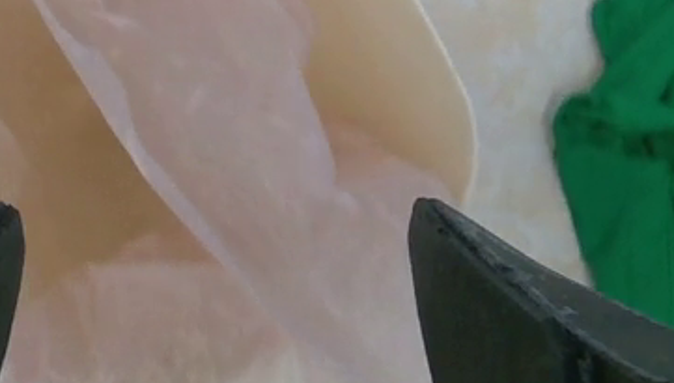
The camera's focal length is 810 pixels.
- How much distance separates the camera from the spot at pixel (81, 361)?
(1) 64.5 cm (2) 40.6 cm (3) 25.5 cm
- (3) 25.5 cm
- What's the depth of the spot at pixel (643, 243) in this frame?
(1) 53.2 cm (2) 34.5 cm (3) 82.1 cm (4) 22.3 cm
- (1) 53.2 cm
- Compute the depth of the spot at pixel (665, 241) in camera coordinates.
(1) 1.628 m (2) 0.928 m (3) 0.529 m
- (3) 0.529 m
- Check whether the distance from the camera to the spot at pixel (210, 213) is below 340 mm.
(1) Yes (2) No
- (1) Yes
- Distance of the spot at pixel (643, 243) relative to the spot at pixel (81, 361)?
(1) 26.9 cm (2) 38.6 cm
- (2) 38.6 cm
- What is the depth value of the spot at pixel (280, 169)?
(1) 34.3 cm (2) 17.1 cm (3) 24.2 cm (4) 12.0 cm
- (3) 24.2 cm
